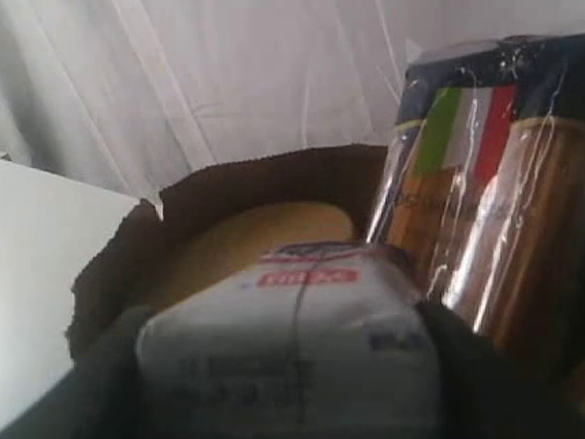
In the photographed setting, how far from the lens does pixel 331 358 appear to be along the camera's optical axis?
8.7 cm

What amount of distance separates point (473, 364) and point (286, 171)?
19.2cm

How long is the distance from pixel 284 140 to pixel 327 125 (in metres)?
0.073

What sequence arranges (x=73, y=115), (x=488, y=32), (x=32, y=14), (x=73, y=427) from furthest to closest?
1. (x=73, y=115)
2. (x=32, y=14)
3. (x=488, y=32)
4. (x=73, y=427)

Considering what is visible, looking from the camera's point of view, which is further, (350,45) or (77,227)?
(77,227)

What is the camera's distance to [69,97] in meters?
0.986

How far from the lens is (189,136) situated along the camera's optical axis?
0.845m

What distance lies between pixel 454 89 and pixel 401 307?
0.160 m

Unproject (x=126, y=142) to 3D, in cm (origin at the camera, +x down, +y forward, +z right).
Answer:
(-11.0, 95.9, -23.9)

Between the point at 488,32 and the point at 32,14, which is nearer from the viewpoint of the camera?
the point at 488,32

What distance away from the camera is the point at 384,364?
0.087 meters

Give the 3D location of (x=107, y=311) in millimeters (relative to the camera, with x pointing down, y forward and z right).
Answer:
(32, 240, -66)

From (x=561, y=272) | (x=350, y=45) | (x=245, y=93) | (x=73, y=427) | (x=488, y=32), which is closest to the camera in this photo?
(x=73, y=427)

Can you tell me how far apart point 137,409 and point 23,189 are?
0.874 meters

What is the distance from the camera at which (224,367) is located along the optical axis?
0.088m

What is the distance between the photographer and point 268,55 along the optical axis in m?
0.656

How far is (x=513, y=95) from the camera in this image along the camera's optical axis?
219 mm

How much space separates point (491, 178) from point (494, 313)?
43mm

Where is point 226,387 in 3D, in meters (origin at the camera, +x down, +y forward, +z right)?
(0.022, 0.089, -0.009)

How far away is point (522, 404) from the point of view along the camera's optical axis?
0.084 metres

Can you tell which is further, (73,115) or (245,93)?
(73,115)

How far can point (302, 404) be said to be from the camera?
8.7cm

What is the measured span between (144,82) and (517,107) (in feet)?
2.231
